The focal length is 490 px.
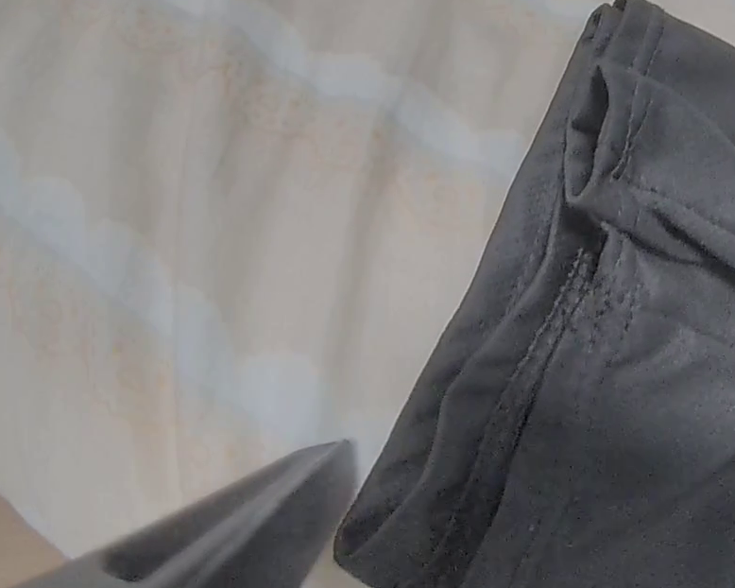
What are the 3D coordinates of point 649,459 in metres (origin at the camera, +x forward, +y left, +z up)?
(0.093, -0.058, -0.038)

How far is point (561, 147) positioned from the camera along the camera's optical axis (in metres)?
0.112

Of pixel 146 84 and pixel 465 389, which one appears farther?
pixel 146 84

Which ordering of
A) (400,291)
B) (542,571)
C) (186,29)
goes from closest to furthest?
(542,571)
(400,291)
(186,29)

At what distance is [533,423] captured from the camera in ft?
0.304

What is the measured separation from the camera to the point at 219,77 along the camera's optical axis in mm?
127

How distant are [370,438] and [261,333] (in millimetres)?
32

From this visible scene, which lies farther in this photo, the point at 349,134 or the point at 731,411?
the point at 349,134

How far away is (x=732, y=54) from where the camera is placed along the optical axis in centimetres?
11.6

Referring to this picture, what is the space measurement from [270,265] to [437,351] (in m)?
0.042

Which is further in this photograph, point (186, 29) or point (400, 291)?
point (186, 29)

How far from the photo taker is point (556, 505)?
0.091 metres

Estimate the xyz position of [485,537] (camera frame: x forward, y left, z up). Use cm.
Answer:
(8.9, -1.9, -4.7)

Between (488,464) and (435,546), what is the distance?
0.060 ft

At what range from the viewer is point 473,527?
89 mm

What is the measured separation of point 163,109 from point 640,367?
0.132m

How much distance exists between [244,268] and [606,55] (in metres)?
0.110

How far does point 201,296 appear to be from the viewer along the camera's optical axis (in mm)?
113

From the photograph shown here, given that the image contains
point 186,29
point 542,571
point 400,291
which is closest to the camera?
point 542,571

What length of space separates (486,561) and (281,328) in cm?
6.2

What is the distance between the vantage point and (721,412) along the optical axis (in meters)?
0.093

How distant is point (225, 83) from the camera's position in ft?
0.414

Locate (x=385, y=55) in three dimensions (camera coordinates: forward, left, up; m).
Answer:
(0.130, -0.002, 0.065)
